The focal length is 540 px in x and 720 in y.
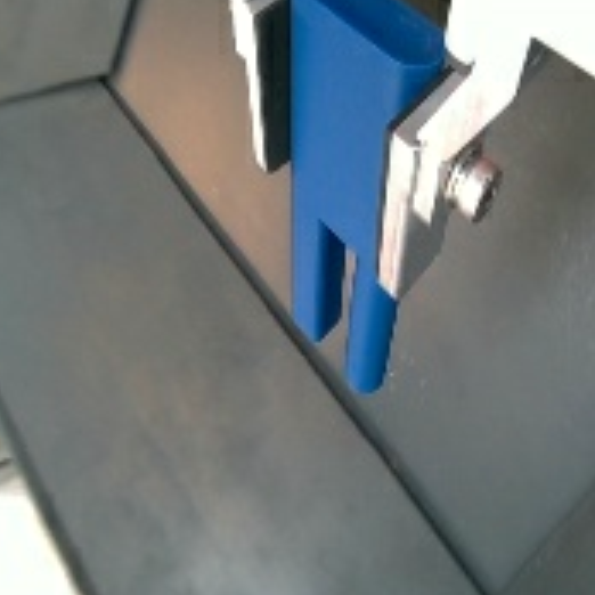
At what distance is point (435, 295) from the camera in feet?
1.21

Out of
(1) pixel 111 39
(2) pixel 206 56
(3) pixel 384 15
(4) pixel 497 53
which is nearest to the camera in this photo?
(4) pixel 497 53

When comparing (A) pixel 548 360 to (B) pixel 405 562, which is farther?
(B) pixel 405 562

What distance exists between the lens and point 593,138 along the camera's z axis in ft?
1.00

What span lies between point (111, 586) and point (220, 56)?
1.075 feet

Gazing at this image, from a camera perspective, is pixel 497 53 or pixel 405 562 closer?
pixel 497 53

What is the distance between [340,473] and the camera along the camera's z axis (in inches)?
15.50

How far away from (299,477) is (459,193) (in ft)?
1.03

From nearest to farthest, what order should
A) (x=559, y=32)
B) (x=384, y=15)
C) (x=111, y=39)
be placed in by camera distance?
(x=559, y=32) → (x=384, y=15) → (x=111, y=39)

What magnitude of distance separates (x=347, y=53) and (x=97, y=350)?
1.243ft

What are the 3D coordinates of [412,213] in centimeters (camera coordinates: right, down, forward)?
(2.5, -1.3, 11.3)

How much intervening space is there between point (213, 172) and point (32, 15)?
0.716ft

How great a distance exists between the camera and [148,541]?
38.8cm

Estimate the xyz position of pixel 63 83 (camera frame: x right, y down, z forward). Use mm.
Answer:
(-239, -164, 553)

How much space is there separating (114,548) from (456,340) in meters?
0.27

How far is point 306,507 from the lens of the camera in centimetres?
38.7

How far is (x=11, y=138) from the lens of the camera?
0.53 meters

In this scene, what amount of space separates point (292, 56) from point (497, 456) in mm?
290

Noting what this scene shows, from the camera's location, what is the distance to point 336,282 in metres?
0.18

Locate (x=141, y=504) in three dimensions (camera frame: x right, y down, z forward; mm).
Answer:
(-115, 115, 397)

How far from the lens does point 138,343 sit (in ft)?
1.45

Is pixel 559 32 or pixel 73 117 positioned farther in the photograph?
pixel 73 117

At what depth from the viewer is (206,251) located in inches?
18.47
